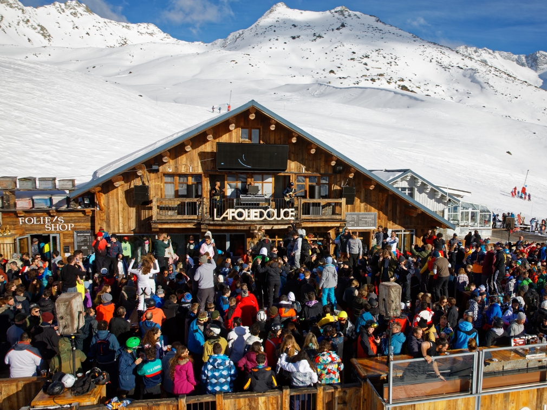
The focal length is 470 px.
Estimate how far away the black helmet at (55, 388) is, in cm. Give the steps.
Opposite edges: (46, 388), (64, 388)
Real size: about 26.1 cm
Apparent size = 64 - 46 = 18 px
Distance from the camera = focal length * real size / apparent size = 470 * 26.1 / 18 = 681.5 cm
